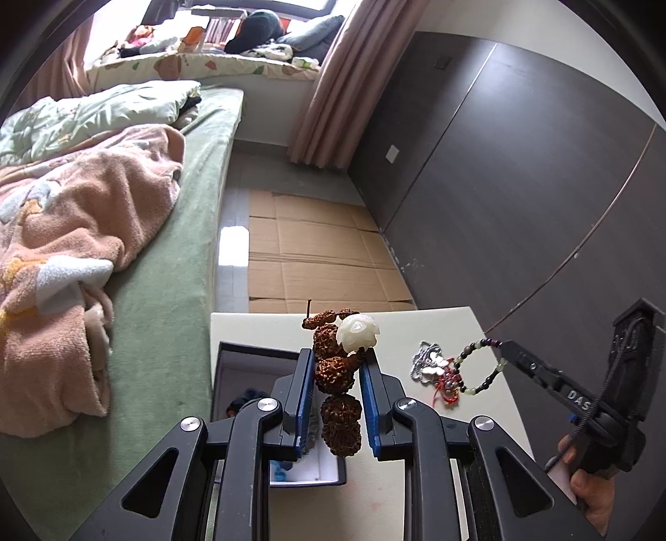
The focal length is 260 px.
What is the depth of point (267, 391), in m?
0.231
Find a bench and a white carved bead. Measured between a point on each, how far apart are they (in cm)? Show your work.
Bench: pixel (374, 505), depth ≈ 18.8 cm
White carved bead: pixel (357, 331), depth ≈ 11.0 cm
Difference in the image plane ≈ 20.1 cm
Depth difference = 18.8 - 11.0 = 7.8 cm
Distance = sqrt(difference in the image plane^2 + depth difference^2) = sqrt(20.1^2 + 7.8^2) = 21.6 cm
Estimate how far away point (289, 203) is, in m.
1.213
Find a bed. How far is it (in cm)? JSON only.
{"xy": [175, 291], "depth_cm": 26.0}
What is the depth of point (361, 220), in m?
1.342
